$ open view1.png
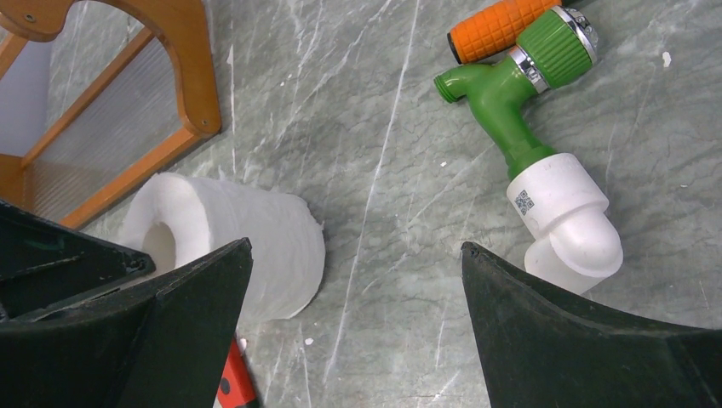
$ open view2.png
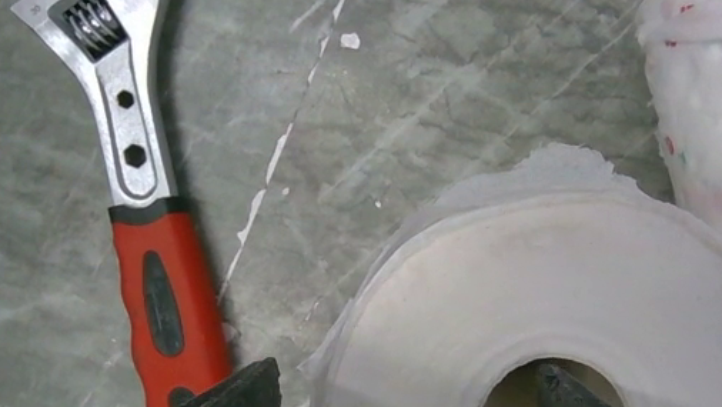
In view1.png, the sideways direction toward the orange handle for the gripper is right.
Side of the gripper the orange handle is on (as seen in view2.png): left
